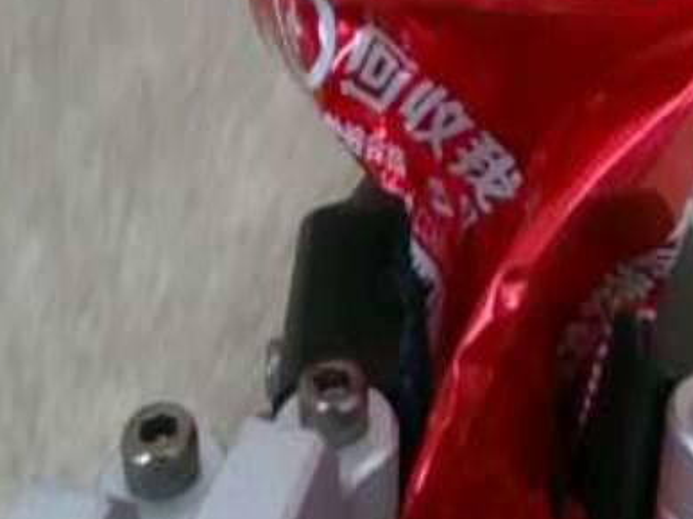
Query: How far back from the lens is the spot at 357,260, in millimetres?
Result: 108 mm
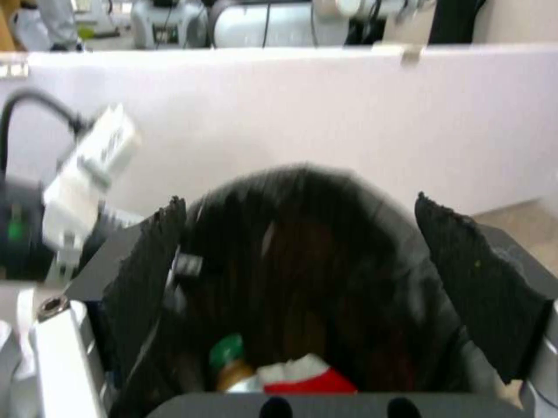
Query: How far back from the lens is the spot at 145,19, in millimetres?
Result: 2070 mm
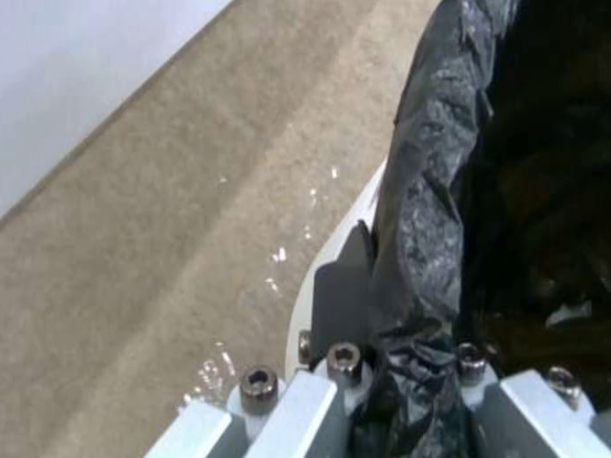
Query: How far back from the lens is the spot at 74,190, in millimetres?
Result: 452 mm
